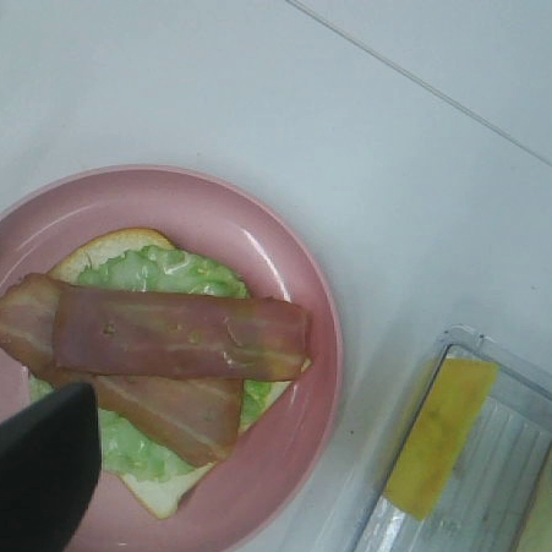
Suppose I mirror this picture across its vertical axis. Would the bacon strip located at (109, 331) then appear on the right or left?
Right.
Relative to the bacon strip, is the camera's pointing error a rightward one?
Yes.
